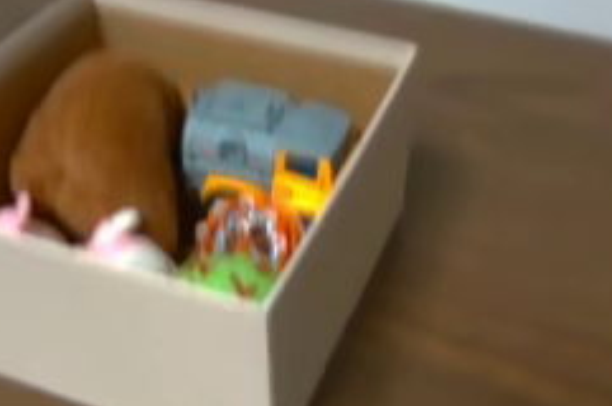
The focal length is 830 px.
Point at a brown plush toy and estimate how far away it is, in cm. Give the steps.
Position in the image: (97, 156)
Opposite edges: (23, 135), (173, 159)
Size in pixels = sqrt((173 - 23)^2 + (159 - 135)^2) = 152 px
Real size ≈ 7.2 cm
Distance from the camera = focal length * real size / size in pixels = 830 * 7.2 / 152 = 39.3 cm
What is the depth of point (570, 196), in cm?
48.0
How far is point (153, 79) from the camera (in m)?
0.409
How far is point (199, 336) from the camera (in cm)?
29.2
